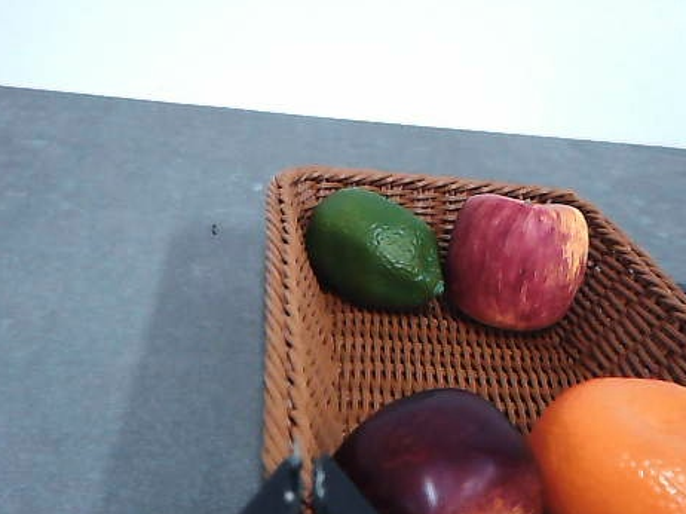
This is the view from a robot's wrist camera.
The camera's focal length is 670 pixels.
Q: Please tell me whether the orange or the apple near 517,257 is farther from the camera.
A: Farther: the apple
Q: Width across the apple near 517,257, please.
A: I'd say 68 mm.
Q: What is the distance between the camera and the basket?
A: 334 mm, roughly.
